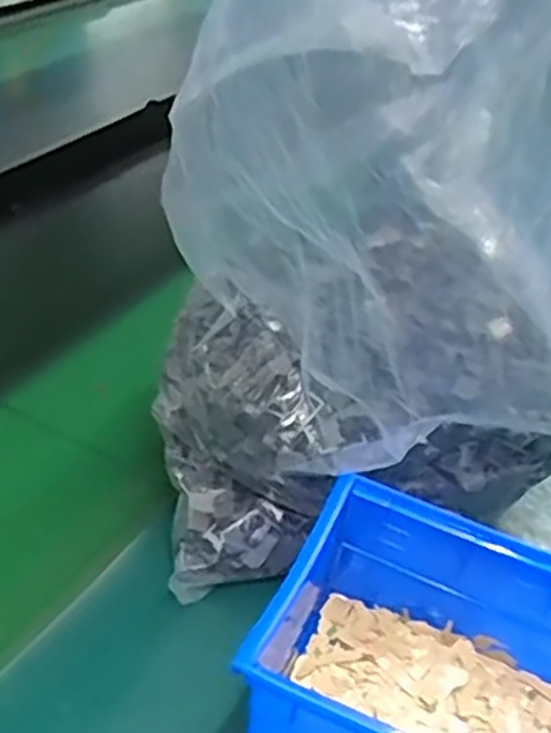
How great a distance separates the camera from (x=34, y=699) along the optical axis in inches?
12.04

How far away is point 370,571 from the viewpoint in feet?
1.17

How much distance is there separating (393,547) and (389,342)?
0.09 meters

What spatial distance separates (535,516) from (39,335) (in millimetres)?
655

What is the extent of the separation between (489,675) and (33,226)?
711 mm

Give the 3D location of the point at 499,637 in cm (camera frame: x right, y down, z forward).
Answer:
(9.6, 11.7, 34.6)

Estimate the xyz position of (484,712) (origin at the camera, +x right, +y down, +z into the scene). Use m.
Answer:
(0.087, 0.144, 0.332)

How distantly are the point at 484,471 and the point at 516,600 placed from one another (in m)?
0.06

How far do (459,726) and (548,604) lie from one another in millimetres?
62

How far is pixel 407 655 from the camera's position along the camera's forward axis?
0.34 m

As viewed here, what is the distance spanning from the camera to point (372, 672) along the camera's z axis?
33.7 centimetres

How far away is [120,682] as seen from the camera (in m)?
0.32

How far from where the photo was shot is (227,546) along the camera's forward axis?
0.36 meters

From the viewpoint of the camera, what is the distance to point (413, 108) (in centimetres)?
39.2

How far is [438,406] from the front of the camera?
0.35m

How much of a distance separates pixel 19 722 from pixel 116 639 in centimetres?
5.3

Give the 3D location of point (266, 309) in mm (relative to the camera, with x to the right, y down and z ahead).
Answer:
(-4, -24, 375)

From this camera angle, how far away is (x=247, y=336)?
0.38m
